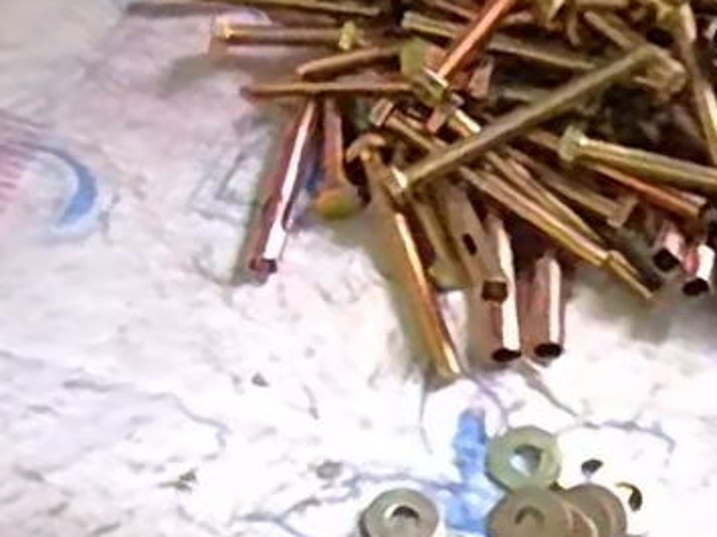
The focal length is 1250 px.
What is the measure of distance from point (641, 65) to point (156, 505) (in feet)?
0.766

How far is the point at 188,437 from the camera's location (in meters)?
0.427

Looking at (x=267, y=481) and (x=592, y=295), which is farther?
(x=592, y=295)

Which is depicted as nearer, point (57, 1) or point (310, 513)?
point (310, 513)

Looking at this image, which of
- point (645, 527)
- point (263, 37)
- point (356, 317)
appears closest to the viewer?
point (645, 527)

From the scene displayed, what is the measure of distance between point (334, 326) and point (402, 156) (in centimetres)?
7.8

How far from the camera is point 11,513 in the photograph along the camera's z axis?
1.341 ft

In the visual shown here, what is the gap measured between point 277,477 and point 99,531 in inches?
2.42

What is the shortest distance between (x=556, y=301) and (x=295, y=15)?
179 millimetres

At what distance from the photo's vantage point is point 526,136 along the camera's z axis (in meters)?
0.478

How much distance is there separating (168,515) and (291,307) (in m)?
0.094

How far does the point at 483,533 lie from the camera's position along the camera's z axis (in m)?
0.408

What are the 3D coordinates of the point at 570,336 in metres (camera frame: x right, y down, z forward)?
(0.075, 0.024, 0.453)

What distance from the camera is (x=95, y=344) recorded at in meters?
0.449

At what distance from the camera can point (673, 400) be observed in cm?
44.1

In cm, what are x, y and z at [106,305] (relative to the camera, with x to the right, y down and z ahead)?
(-9.4, 1.4, 46.1)

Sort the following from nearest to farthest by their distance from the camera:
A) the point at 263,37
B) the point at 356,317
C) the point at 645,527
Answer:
the point at 645,527, the point at 356,317, the point at 263,37

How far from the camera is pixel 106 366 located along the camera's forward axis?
1.456 feet

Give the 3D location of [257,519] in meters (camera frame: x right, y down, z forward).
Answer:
(-0.033, 0.082, 0.409)

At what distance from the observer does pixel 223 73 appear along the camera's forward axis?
528mm

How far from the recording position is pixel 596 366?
1.472ft

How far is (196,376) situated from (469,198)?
125 mm
